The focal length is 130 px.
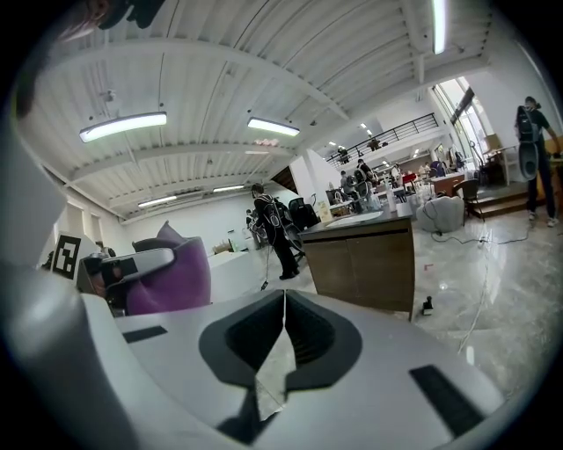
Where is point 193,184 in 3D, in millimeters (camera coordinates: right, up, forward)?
(-2887, 1316, 3716)

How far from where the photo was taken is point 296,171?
14.976ft

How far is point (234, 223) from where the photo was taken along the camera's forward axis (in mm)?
5306

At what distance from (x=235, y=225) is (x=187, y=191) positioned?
2264mm

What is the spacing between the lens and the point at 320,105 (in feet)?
7.20

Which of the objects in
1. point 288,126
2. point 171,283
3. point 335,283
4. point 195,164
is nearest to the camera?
point 171,283

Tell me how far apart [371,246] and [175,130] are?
3125 mm

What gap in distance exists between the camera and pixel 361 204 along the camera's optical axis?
1.07 m

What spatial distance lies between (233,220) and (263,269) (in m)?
3.20

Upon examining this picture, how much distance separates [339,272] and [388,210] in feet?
1.86

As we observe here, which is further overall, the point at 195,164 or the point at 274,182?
the point at 274,182

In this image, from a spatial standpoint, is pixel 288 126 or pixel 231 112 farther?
pixel 288 126

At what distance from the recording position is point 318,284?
111.6 centimetres

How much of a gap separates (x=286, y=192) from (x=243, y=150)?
3.02 metres

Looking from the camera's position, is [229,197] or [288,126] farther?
[229,197]

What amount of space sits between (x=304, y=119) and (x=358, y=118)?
131.2 centimetres

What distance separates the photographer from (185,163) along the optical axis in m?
2.72

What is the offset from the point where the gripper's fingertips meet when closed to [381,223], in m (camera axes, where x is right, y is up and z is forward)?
(0.539, 0.061, 0.530)

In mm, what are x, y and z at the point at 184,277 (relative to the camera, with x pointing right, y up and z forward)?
(-141, -74, 157)

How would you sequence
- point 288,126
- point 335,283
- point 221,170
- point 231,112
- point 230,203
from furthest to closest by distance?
point 230,203 > point 221,170 > point 288,126 > point 231,112 > point 335,283

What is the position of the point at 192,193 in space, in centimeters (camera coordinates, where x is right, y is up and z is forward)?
(-332.5, 113.6, 422.3)

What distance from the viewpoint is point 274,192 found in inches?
216.82

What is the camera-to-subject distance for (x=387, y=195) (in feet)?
2.32

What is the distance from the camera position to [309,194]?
15.041ft

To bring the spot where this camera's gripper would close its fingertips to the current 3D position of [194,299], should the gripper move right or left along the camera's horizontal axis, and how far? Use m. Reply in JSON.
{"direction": "left", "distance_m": 0.124}

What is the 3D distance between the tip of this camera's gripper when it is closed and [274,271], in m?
2.60

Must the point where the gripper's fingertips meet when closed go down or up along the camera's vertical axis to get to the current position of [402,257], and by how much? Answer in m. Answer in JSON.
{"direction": "down", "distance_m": 0.124}
